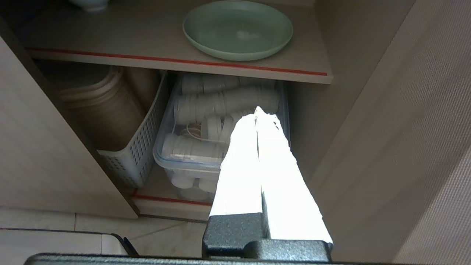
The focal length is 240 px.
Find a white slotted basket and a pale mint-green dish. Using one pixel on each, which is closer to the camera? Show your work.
White slotted basket: pixel (130, 161), depth ≈ 58.6 cm
Pale mint-green dish: pixel (239, 30), depth ≈ 46.5 cm
Compare the depths: 46.5 < 58.6
Closer to the camera: pale mint-green dish
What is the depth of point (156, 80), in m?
0.69
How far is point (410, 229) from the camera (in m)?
0.20
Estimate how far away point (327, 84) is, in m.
0.40
